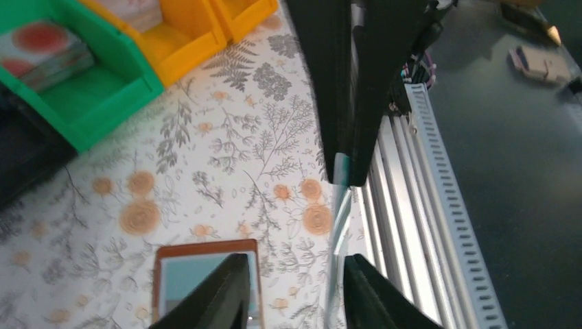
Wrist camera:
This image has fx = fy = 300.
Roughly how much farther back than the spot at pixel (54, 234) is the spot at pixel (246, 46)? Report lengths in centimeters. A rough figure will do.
About 18 centimeters.
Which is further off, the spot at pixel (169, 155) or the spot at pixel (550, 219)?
The spot at pixel (550, 219).
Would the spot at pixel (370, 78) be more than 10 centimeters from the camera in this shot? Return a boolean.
False
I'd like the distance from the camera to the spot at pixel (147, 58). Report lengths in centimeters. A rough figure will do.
About 35 centimeters.
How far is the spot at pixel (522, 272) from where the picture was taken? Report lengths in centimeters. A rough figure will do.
About 40 centimeters.
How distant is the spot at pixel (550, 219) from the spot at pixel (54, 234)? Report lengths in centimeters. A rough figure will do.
About 66 centimeters.
